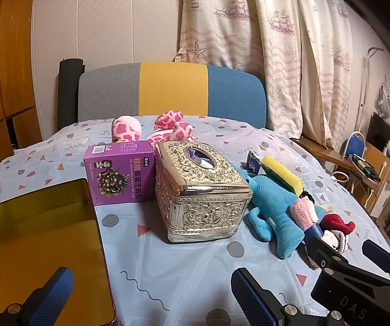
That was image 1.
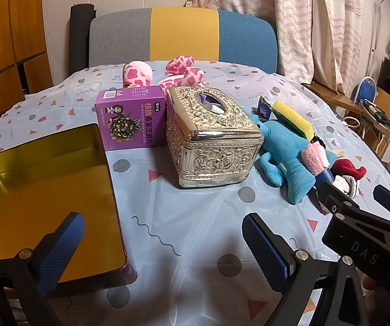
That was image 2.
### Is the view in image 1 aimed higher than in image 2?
yes

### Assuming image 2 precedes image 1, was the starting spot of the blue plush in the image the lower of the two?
no

